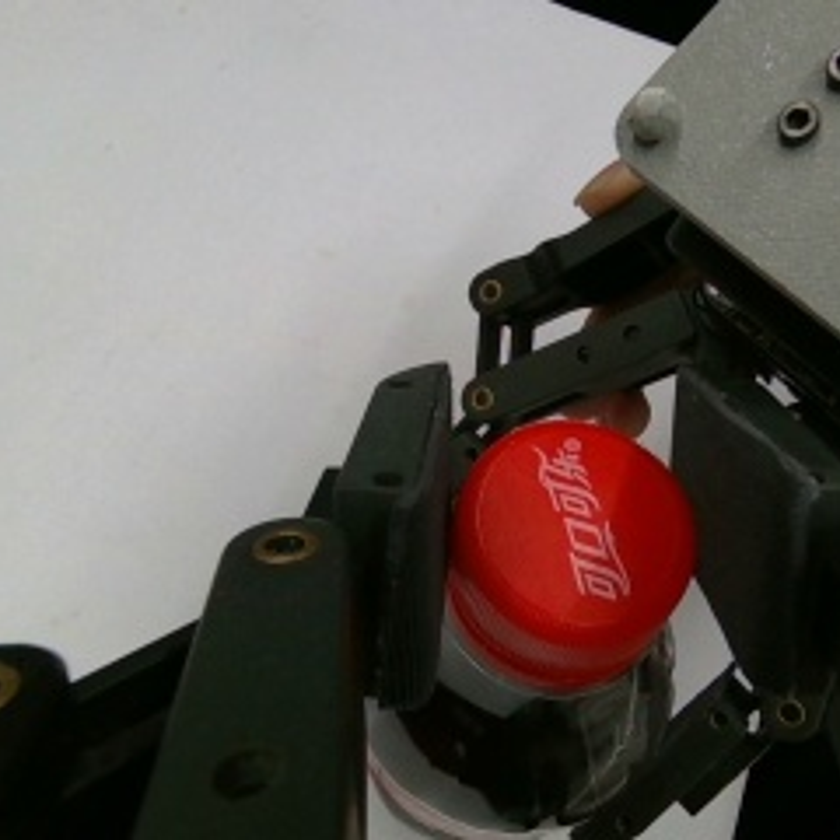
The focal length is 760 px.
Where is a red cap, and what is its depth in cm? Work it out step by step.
Position in the image: (575, 533)
Endpoints: (507, 672), (624, 437)
Span in pixels = √((624 - 507)² + (672 - 437)²) = 263 px
Physical span ≈ 3.2 cm
Distance = focal length × physical span / span in pixels = 760 × 3.2 / 263 = 9.2 cm
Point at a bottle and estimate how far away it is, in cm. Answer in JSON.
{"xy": [498, 761], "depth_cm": 13.0}
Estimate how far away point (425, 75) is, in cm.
40.7
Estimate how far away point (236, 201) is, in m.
0.339
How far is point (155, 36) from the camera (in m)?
0.389
